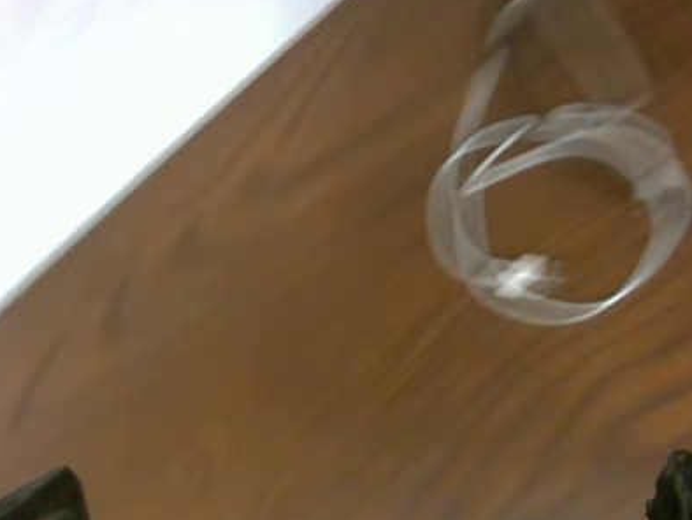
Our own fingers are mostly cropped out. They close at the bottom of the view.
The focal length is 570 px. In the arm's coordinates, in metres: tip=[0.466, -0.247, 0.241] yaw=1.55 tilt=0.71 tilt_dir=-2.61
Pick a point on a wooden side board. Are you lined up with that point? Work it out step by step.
Wooden side board: pixel (364, 455)
Going straight down, the gripper lands at: (535, 434)
Error right in the image: about -0.105 m
Error up in the image: about -0.016 m
Image right, in the arm's axes = (cos(yaw), sin(yaw)) = (cos(1.55), sin(1.55)) = (0.021, 1.000)
Image up, in the arm's axes = (-sin(yaw), cos(yaw)) = (-1.000, 0.021)
Move = error right * image right + error up * image up = -0.105 * (0.021, 1.000) + (-0.016) * (-1.000, 0.021) = (0.014, -0.105) m
New position = tip + move = (0.466, -0.247) + (0.014, -0.105) = (0.480, -0.352) m
Distance to move = sqrt(0.014^2 + (-0.105)^2) = 0.106 m
Lined up (within 0.02 m)? 0.106 >= 0.02, so no
